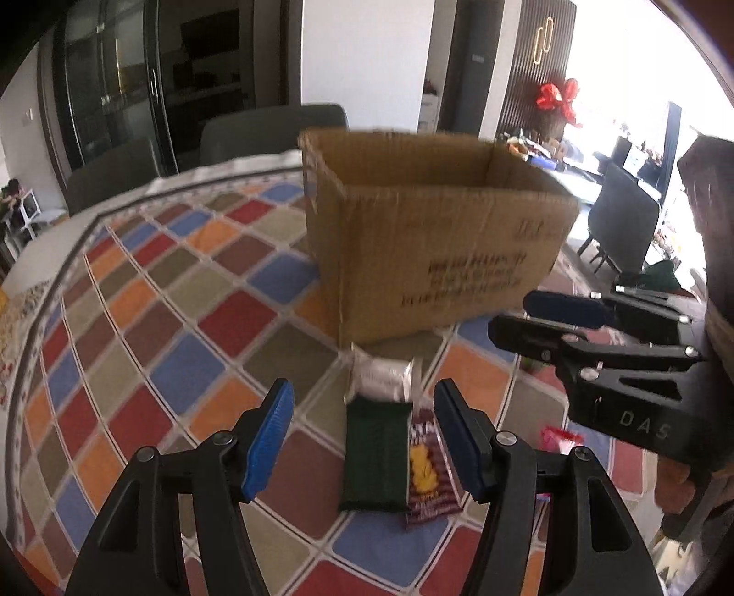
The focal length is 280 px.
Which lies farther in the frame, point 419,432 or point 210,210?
point 210,210

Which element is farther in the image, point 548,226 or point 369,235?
point 548,226

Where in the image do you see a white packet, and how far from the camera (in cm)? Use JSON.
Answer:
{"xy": [380, 380], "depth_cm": 20.9}

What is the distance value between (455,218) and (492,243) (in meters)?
0.046

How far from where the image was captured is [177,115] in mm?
1991

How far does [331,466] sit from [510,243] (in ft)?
0.716

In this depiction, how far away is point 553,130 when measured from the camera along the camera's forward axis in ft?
5.796

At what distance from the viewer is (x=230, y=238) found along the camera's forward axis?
35.0cm

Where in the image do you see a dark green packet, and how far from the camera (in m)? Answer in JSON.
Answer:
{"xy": [376, 458], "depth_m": 0.181}

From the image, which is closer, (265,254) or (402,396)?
(402,396)

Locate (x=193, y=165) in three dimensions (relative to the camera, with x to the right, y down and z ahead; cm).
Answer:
(-165.8, -143.0, 210.9)

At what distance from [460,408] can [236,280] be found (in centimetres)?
28.5

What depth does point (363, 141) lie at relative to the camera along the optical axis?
0.776 ft

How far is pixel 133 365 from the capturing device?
0.218 meters

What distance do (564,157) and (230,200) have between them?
2.983 m

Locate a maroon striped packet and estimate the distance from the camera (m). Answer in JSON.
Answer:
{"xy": [429, 472], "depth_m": 0.180}

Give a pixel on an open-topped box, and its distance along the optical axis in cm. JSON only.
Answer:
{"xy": [440, 256], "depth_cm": 18.6}

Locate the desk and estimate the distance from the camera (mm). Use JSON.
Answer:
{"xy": [160, 321], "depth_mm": 256}

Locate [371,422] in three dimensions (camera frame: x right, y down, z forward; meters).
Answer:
(0.006, 0.082, 0.199)

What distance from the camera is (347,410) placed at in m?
0.210

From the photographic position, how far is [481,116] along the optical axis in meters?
2.173

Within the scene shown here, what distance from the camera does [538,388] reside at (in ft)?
0.771
